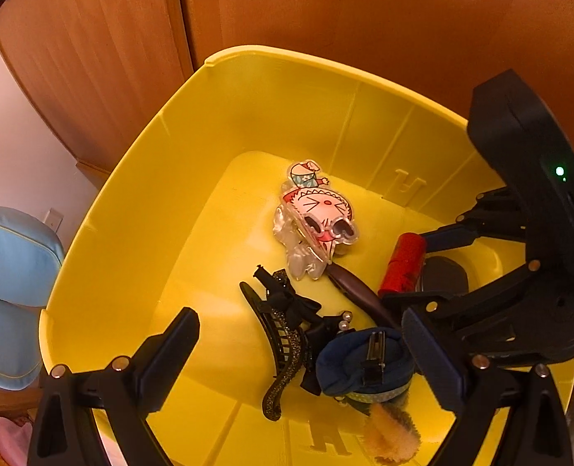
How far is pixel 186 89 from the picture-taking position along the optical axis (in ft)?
0.419

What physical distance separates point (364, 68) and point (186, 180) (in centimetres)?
18.2

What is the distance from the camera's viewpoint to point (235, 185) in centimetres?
23.3

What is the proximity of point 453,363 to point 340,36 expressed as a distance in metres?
0.237

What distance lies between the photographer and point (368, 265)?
210 mm

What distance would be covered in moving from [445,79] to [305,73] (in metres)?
0.126

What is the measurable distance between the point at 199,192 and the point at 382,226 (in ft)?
0.547

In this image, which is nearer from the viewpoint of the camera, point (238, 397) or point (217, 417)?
point (217, 417)

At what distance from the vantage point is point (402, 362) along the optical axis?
122 millimetres

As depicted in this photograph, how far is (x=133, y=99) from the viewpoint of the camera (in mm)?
296

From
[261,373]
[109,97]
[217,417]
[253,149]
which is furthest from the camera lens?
[109,97]

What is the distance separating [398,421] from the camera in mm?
104

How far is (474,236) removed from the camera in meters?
0.143

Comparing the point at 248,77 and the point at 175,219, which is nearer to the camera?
the point at 248,77

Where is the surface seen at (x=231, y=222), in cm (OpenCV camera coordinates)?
(-4.8, -1.0, 22.0)

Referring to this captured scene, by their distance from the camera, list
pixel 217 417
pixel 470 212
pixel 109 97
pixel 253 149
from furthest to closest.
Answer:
pixel 109 97 > pixel 253 149 > pixel 470 212 > pixel 217 417

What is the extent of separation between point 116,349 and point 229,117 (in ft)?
0.647

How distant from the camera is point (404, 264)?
0.531 ft

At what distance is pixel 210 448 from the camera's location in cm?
8.4

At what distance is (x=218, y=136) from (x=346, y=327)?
7.09 inches

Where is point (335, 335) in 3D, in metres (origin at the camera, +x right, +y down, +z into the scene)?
(0.033, 0.072, 0.166)

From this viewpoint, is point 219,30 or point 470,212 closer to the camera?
point 470,212

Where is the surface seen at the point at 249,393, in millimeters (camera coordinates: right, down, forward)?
(-31, 125, 168)
